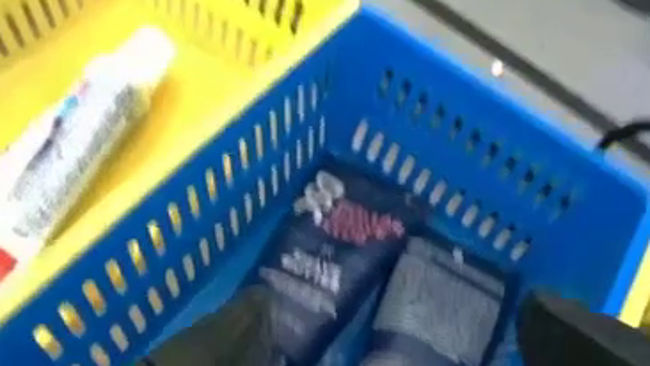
> Which way should the camera pan to push the blue bin at (476, 189) further from the centre of the view, right or left?
left
> If the robot kept only the right half of the image, would the white tube still be visible?
no
> If I crop the image to keep only what lies left of the gripper, will the white tube still be in the crop?
yes
